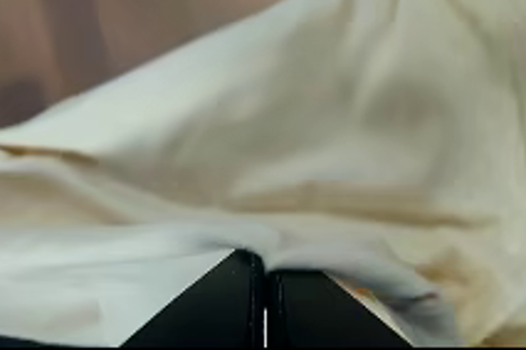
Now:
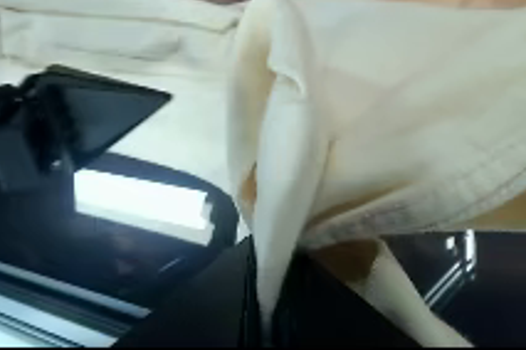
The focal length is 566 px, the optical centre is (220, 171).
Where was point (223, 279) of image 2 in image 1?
on the gripper
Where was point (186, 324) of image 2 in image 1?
on the gripper
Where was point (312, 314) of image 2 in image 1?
on the gripper
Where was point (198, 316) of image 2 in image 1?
on the gripper
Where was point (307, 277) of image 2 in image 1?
on the gripper
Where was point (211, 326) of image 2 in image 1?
on the gripper
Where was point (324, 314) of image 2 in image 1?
on the gripper
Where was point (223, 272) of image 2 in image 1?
on the gripper
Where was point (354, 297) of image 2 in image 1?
on the gripper
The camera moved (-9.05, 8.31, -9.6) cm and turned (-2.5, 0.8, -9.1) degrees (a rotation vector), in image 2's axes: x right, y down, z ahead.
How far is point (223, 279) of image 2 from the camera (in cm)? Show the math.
Match in image 1: it moves with the camera, so can't triangulate
Depth ~ 13.1 cm
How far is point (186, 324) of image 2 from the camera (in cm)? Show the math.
Match in image 1: it moves with the camera, so can't triangulate
Depth ~ 10.8 cm
